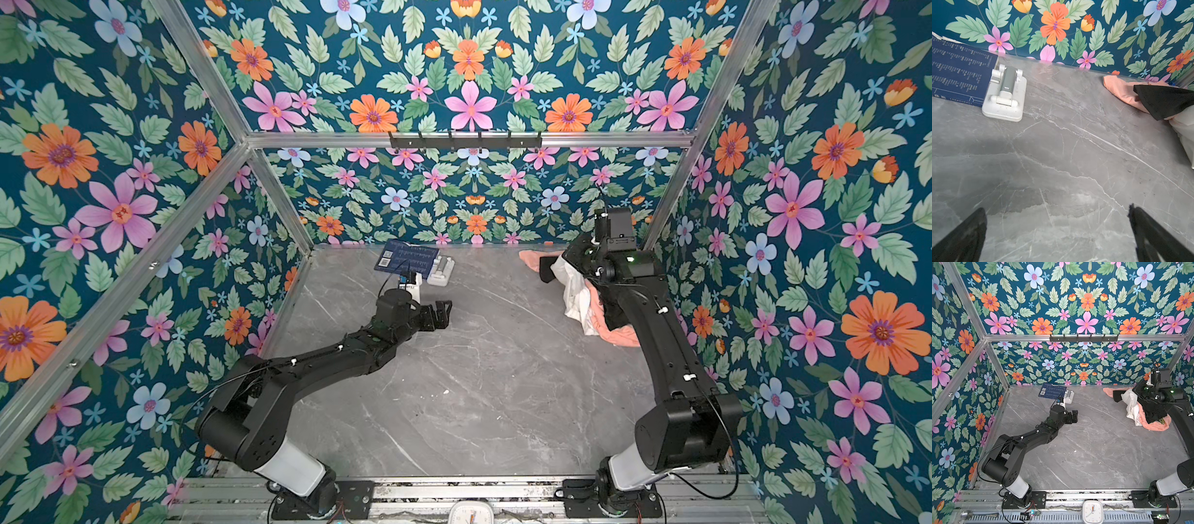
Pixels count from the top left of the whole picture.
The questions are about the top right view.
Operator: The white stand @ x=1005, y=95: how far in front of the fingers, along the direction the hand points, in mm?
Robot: 192 mm
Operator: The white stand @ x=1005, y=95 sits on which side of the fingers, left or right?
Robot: left
